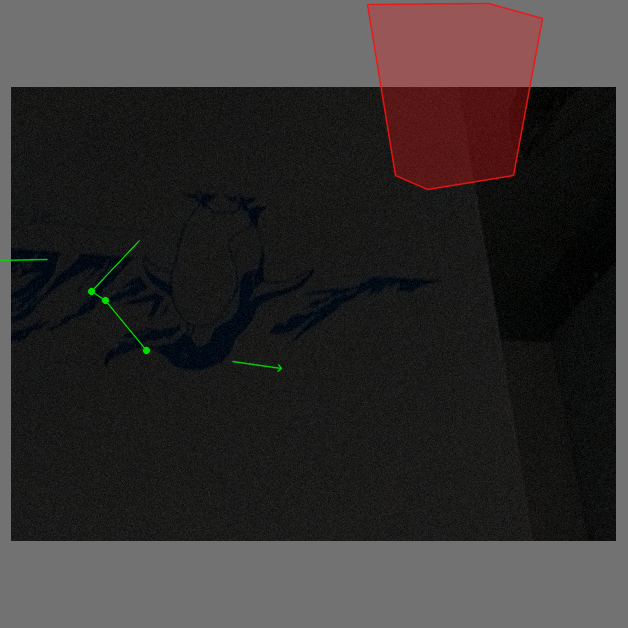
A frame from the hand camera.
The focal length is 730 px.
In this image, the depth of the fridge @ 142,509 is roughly 36.8 centimeters.
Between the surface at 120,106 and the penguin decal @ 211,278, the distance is 14.9 centimeters.
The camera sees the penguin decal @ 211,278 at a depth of 43.7 centimeters.
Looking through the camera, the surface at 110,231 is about 43.9 centimeters away.
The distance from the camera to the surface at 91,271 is 42.4 centimeters.
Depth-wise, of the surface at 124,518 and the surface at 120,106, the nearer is the surface at 124,518.
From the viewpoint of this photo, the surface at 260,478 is 38.8 centimeters away.
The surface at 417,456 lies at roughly 41.2 centimeters from the camera.
